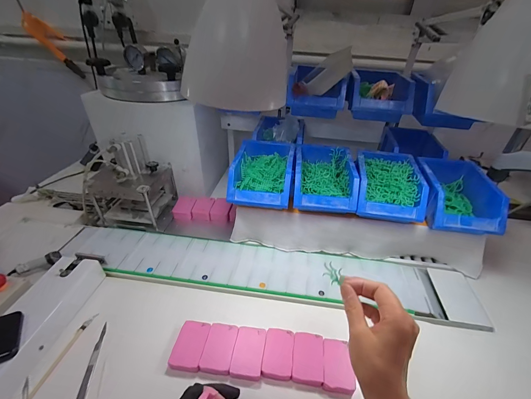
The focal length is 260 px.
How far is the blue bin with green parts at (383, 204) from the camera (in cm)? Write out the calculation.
Opposite edges: (359, 188), (428, 188)
Real span ≈ 14.7 cm
Span in the image = 428 − 359 = 69 px
Depth = focal length × real span / span in the image = 260 × 14.7 / 69 = 55.4 cm
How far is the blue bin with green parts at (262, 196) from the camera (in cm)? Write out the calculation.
Opposite edges: (263, 141), (256, 207)
Real span ≈ 14.3 cm
Span in the image = √((263 − 256)² + (207 − 141)²) = 66 px
Depth = focal length × real span / span in the image = 260 × 14.3 / 66 = 56.3 cm
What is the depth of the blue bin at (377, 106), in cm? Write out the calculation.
Opposite edges: (346, 95), (414, 95)
Real span ≈ 15.0 cm
Span in the image = 414 − 346 = 68 px
Depth = focal length × real span / span in the image = 260 × 15.0 / 68 = 57.4 cm
